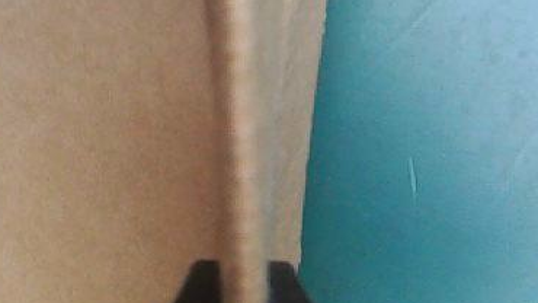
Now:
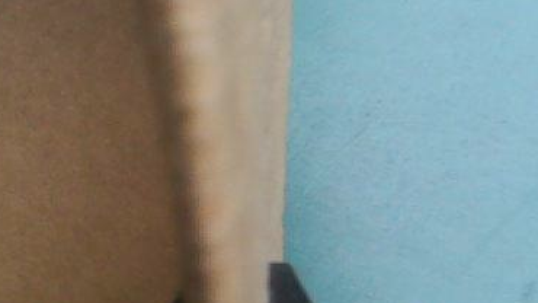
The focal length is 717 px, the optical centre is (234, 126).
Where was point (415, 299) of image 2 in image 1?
out of view
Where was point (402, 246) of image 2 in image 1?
[522, 197]
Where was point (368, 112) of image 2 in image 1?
out of view
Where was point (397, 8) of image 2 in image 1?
out of view
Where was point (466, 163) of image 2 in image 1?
out of view
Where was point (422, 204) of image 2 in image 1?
out of view
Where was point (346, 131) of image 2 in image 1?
out of view
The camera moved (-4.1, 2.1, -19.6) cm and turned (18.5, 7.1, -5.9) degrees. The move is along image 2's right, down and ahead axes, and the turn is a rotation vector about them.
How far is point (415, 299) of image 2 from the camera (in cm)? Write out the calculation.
In image 1: out of view, so can't triangulate
Depth by eye ≈ 36.6 cm
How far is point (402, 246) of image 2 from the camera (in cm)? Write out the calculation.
In image 1: (522, 197)
Lens distortion: small
With the camera's turn undone = (522, 197) rotated by (-18.5, -7.1, 5.9) degrees = (423, 466)
Shift in y = 466 - 246 = 220 px
Pixels from centre = 466 - 126 = 340 px
Depth = (focal length · move down - pixels from centre · move ahead) / shift = (717 · 2.1 - 340 · (-19.6)) / 220 = (1505.7 - (-6664)) / 220 = 8169.7 / 220 = 37.1 cm
